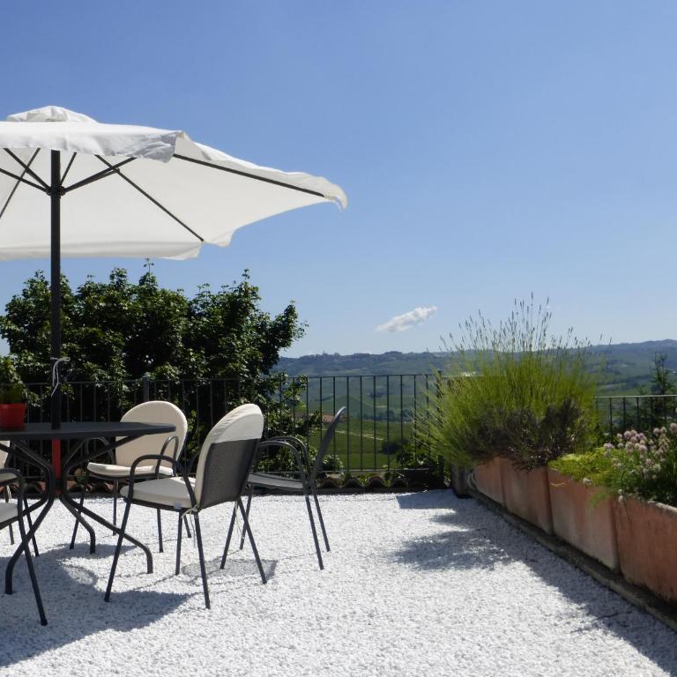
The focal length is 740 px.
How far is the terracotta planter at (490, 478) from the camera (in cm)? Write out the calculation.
Edges: (496, 457), (501, 504)
Physical span: about 36.5 cm
Span in pixels = sqrt((501 - 496)^2 + (504 - 457)^2) = 47 px
Distance = focal length * physical span / span in pixels = 740 * 36.5 / 47 = 574.7 cm
